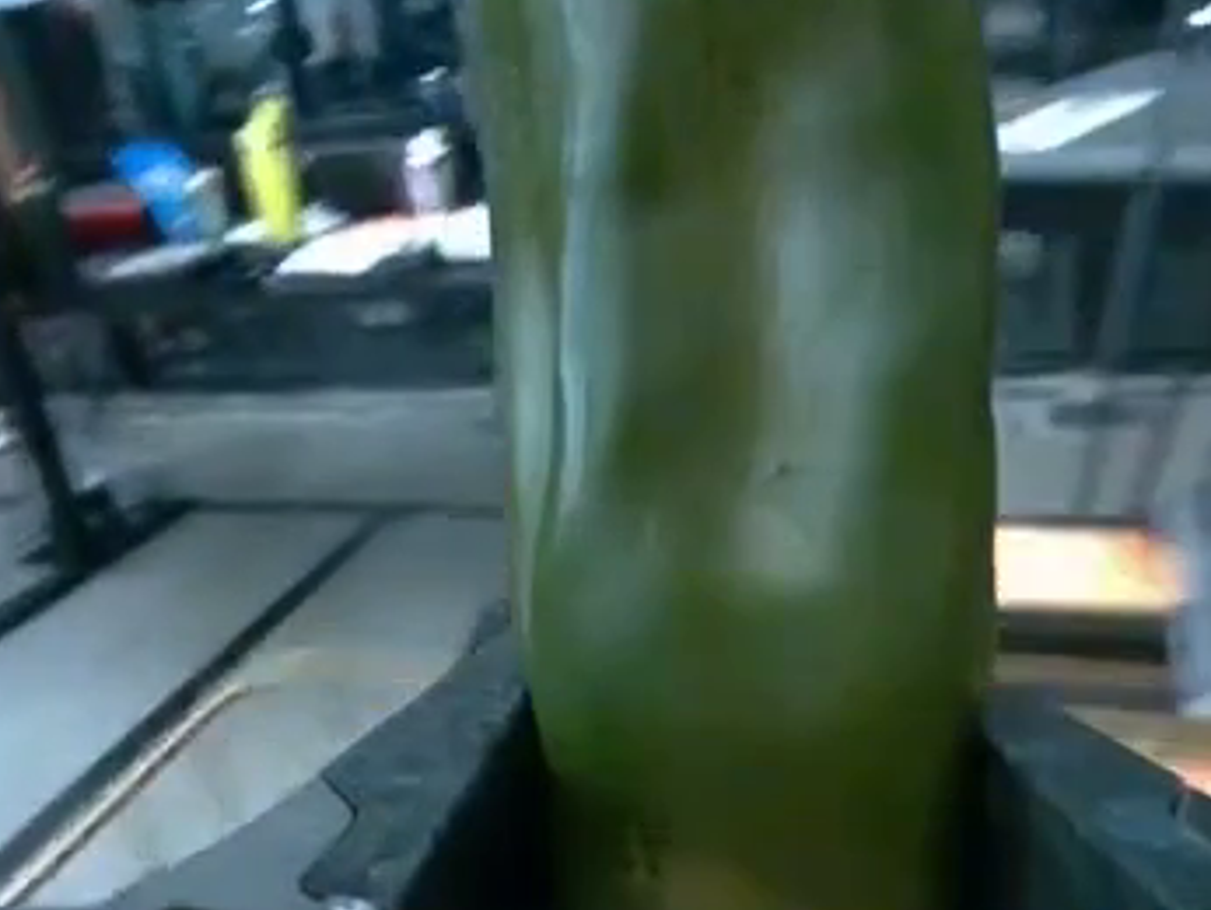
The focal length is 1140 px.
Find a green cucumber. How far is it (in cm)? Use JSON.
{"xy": [743, 369], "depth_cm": 7.5}
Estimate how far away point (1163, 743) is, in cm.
41.0
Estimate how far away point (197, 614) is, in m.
2.41
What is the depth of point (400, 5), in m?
3.52
